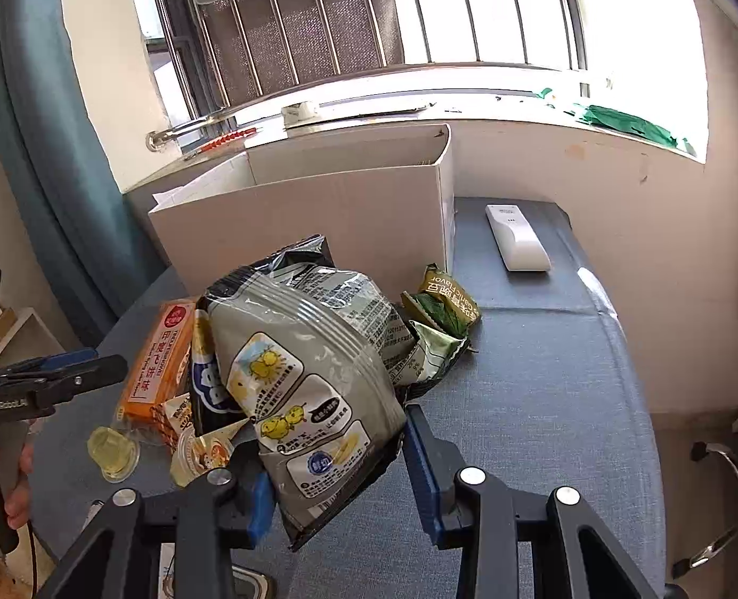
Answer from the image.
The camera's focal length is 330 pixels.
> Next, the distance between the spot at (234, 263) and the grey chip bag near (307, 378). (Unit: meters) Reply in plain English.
The 3D distance between the spot at (234, 263) and the grey chip bag near (307, 378) comes to 0.244 m.
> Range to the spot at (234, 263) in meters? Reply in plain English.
From the lens, the spot at (234, 263) is about 0.292 m away.
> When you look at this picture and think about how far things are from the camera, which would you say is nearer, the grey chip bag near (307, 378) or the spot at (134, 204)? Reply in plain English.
Of the grey chip bag near (307, 378) and the spot at (134, 204), nearest the camera position is the grey chip bag near (307, 378).
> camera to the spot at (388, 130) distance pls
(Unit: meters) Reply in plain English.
The depth of the spot at (388, 130) is 0.373 m.
